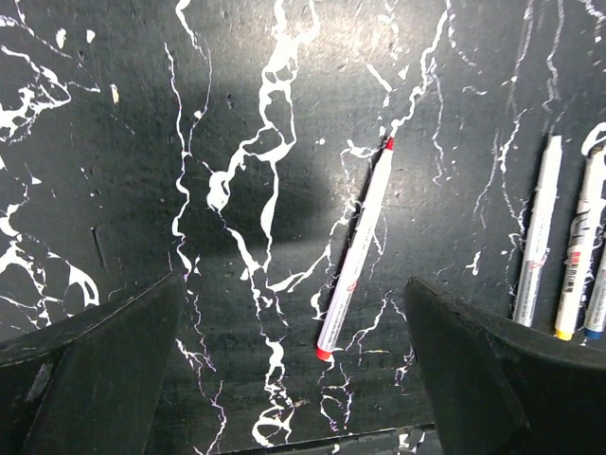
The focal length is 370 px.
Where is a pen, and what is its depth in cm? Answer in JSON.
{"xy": [371, 206], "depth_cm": 19.8}
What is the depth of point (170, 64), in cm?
16.5
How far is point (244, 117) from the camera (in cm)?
17.8
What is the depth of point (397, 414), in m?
0.265
